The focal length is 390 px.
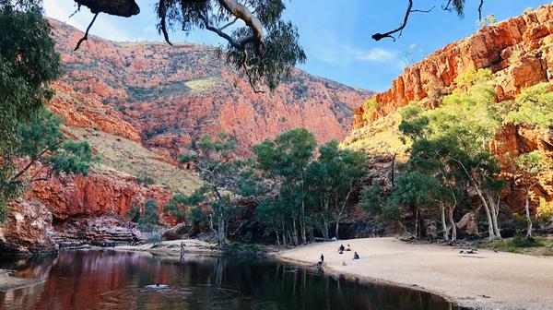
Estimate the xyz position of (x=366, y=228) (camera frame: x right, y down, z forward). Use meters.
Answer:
(8.90, 7.26, 38.19)

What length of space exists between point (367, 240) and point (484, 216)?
962 cm

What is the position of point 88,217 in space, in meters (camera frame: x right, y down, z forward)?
(-25.94, 8.60, 53.31)

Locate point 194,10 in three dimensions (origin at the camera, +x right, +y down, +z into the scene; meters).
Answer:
(-1.72, -3.04, 8.12)

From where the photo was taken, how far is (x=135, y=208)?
189 feet

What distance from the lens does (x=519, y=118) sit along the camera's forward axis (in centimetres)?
2553

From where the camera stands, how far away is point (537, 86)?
2805 centimetres

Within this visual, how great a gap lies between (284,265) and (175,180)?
50.1m

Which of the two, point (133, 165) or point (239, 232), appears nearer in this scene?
point (239, 232)

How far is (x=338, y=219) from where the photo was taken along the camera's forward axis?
38125 millimetres

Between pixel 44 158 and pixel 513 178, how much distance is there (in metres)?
35.1

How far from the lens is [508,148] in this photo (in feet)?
101

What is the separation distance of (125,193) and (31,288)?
148 ft

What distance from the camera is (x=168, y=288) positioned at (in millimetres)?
15648

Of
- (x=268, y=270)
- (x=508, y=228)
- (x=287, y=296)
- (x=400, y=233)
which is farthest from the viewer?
(x=400, y=233)

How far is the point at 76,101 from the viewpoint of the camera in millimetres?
78125

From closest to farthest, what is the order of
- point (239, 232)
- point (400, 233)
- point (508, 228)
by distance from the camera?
point (508, 228) < point (400, 233) < point (239, 232)

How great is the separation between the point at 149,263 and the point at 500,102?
3281cm

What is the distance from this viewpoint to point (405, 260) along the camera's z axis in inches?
861

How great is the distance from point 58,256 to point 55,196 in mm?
22706

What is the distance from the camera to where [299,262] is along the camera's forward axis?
28875mm

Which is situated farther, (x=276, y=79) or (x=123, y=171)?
(x=123, y=171)

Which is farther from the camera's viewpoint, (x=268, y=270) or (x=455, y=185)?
(x=455, y=185)
